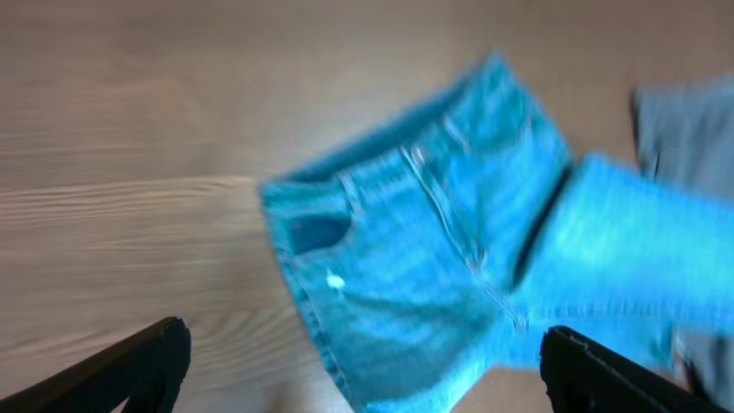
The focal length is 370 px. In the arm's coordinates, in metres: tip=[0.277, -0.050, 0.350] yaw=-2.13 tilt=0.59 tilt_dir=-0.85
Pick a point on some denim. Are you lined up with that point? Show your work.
Denim: pixel (460, 242)
Going straight down, the gripper lands at: (309, 267)
Gap right in the picture ~ 0.186 m
Gap up in the picture ~ 0.031 m
Picture right, in the arm's axes = (cos(yaw), sin(yaw)) = (cos(-2.13), sin(-2.13)) = (-0.531, -0.848)
Picture up, in the arm's axes = (-sin(yaw), cos(yaw)) = (0.848, -0.531)
Move = gap right * picture right + gap up * picture up = 0.186 * (-0.531, -0.848) + 0.031 * (0.848, -0.531) = (-0.072, -0.174) m
Target = tip + move = (0.277, -0.050) + (-0.072, -0.174) = (0.205, -0.224) m
Distance to move = sqrt((-0.072)**2 + (-0.174)**2) = 0.188 m
Lined up (within 0.02 m)? 0.188 >= 0.02, so no
